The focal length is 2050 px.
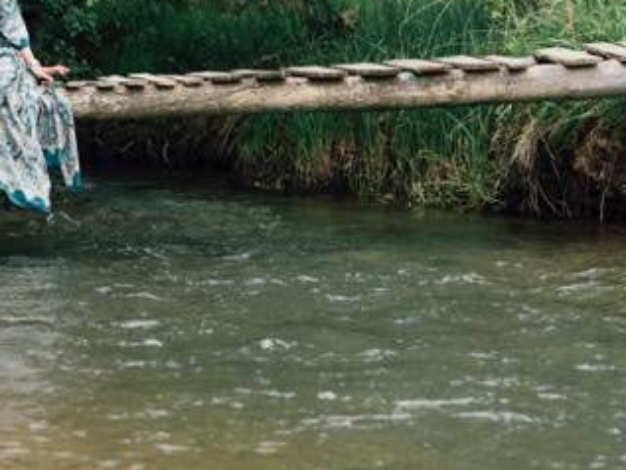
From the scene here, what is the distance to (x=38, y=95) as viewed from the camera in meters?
11.1

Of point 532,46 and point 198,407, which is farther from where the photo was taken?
point 532,46

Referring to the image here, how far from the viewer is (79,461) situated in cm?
693

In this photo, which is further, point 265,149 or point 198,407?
point 265,149

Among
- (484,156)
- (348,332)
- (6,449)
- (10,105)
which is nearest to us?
(6,449)

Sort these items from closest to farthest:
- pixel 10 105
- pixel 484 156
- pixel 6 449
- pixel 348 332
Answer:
pixel 6 449 → pixel 348 332 → pixel 10 105 → pixel 484 156

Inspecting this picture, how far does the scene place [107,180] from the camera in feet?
47.1

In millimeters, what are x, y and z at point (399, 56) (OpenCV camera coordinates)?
(583, -1202, 13890)

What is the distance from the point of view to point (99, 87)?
11.4 meters

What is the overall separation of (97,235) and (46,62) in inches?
150

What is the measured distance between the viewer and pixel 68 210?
13.0 m

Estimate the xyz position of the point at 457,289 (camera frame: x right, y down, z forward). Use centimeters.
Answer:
(72, 27, 1034)

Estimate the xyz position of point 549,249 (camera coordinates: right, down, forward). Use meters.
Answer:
(1.33, 0.08, 11.57)

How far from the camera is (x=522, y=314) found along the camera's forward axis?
382 inches

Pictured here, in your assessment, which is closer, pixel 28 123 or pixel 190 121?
pixel 28 123

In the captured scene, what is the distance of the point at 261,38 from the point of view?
610 inches

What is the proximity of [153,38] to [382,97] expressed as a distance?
5.15 metres

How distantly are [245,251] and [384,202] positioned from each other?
6.90ft

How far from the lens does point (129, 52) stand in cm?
1621

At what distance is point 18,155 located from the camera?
10.9 meters

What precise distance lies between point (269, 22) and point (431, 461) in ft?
29.3

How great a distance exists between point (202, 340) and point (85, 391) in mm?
1147

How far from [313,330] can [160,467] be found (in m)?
2.50
